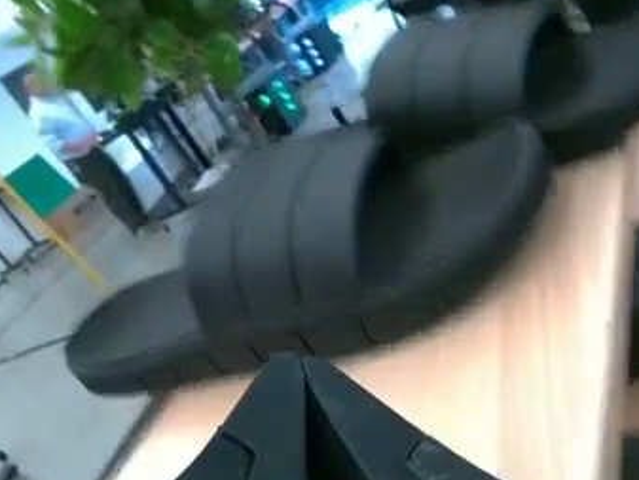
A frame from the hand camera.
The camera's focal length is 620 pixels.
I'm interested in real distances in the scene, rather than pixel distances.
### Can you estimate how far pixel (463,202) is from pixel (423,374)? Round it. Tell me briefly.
Between pixel (423,374) and pixel (463,202), the distance is 8 centimeters.

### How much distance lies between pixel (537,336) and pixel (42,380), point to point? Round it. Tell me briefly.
Pixel (537,336) and pixel (42,380) are 375 centimeters apart.

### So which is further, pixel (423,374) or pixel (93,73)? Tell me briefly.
For pixel (423,374) versus pixel (93,73), the deeper object is pixel (93,73).

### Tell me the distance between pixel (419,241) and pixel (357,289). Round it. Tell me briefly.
The estimated distance from pixel (357,289) to pixel (419,241) is 4 centimeters.

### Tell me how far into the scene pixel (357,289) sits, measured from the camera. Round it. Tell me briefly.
The distance between the lens and pixel (357,289) is 23 centimeters.

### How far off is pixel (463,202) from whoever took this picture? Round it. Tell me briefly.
Pixel (463,202) lies at roughly 26 centimeters from the camera.

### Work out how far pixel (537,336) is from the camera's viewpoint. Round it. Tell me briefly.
In camera coordinates, pixel (537,336) has a depth of 21 centimeters.

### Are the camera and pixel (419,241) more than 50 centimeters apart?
No

